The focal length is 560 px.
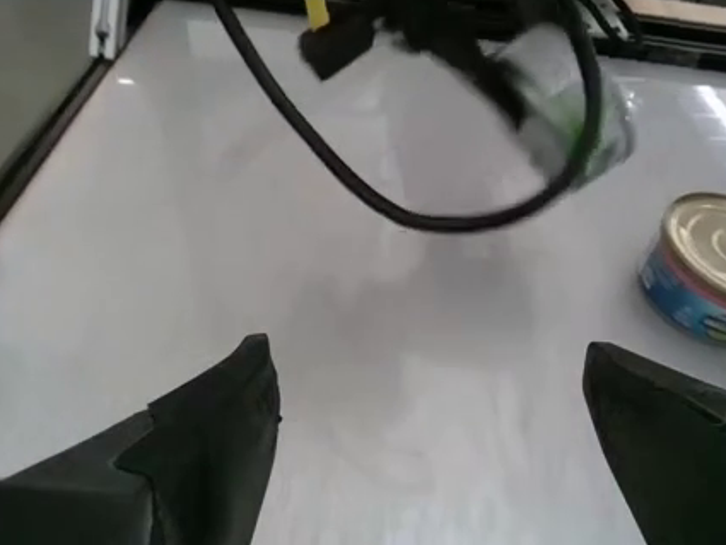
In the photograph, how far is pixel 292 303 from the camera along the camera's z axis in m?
0.301

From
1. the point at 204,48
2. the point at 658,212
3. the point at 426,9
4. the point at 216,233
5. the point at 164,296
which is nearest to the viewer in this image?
the point at 426,9

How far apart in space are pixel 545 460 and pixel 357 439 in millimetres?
87

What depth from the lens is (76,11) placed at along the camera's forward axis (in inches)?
19.71

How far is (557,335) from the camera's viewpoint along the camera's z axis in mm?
300

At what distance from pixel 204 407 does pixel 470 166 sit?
0.347 m

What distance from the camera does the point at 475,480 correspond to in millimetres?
242

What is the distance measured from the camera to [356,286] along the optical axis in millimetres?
312

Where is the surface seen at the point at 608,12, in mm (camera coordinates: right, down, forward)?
(240, -254, 525)

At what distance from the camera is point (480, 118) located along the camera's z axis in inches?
17.25

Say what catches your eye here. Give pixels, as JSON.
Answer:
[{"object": "black cable", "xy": [339, 164]}]

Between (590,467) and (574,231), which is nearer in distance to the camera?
(590,467)

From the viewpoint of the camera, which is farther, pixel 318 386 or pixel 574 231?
pixel 574 231

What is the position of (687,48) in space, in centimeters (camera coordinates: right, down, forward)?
(32.2, -22.2, 52.9)

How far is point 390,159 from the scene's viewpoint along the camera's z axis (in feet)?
1.286

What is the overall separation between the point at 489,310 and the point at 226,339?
0.142 meters

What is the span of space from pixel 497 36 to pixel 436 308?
0.344 metres

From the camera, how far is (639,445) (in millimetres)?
86
